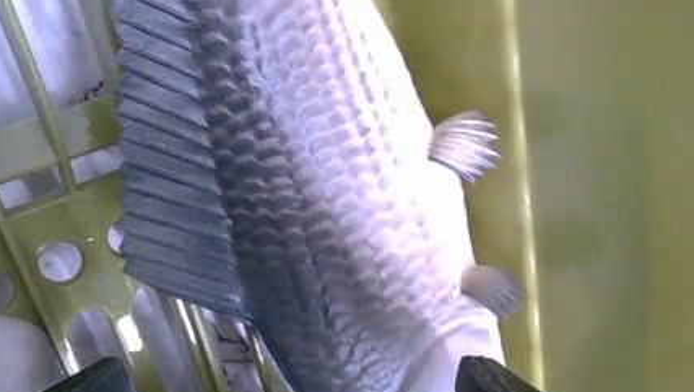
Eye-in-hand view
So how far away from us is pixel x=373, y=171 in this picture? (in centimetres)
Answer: ~14.5 centimetres
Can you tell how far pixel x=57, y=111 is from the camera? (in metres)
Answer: ~0.147 metres
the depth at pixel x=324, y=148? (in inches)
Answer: ~5.5 inches
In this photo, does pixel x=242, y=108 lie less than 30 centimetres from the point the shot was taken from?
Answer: yes
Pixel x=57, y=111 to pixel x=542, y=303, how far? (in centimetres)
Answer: ~12.1 centimetres
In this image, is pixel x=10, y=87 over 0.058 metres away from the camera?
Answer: yes
